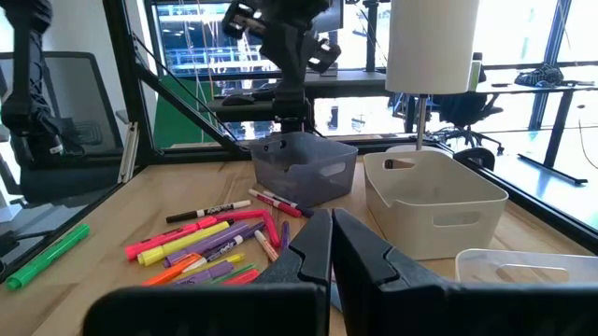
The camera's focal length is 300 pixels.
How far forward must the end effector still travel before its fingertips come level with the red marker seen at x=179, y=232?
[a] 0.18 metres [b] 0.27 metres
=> [b] 0.27 metres
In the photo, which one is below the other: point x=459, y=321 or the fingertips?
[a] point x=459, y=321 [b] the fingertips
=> [a] point x=459, y=321
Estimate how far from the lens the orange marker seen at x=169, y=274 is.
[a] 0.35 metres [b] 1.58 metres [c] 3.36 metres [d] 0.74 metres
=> [a] 0.35 metres
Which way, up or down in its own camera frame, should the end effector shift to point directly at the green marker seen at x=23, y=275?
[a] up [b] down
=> [b] down
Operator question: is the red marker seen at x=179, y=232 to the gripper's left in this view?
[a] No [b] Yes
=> [b] Yes
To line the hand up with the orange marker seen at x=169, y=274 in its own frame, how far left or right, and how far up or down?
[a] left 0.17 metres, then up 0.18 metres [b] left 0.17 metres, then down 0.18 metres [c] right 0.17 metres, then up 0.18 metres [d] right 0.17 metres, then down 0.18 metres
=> [b] left 0.17 metres, then down 0.18 metres
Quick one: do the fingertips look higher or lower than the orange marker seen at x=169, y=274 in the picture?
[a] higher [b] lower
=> [a] higher
